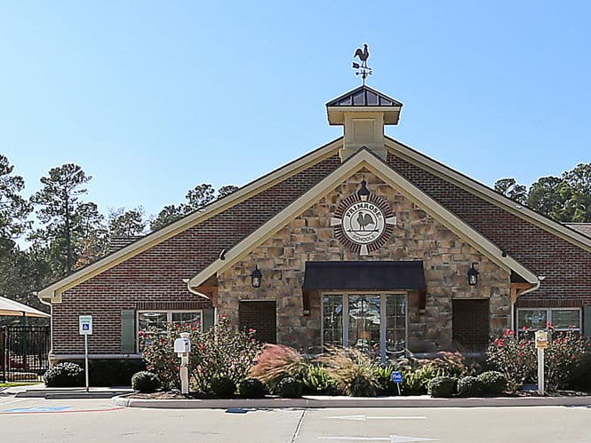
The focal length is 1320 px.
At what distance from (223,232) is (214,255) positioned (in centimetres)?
63

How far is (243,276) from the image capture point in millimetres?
25374

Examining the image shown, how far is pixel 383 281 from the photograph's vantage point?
24509 millimetres

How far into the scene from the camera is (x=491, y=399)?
19.5 metres

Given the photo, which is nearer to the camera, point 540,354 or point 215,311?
point 540,354

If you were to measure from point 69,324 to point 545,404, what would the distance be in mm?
11215

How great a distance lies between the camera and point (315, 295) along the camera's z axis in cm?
2535

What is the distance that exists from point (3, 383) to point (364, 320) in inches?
318

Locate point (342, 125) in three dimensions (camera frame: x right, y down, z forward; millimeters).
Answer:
(1104, -2236, 30736)

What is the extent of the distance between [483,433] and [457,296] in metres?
10.4

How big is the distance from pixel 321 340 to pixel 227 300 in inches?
77.2

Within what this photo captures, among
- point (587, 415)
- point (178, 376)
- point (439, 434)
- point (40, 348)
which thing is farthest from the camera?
point (40, 348)

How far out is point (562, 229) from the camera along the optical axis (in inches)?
1102

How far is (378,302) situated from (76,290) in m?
6.46

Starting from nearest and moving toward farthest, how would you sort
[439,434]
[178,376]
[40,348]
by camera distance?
[439,434] < [178,376] < [40,348]

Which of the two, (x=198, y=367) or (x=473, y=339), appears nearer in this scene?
(x=198, y=367)

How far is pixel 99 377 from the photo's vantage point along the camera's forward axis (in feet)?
84.5

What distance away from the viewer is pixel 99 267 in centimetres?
2737

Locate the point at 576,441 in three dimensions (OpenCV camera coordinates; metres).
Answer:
(3.01, 2.37, 14.03)

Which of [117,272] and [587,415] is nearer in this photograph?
[587,415]

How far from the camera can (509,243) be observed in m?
28.4

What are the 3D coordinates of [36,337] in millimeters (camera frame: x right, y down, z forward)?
(-6039, 2726, 31302)

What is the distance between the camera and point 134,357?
26655mm
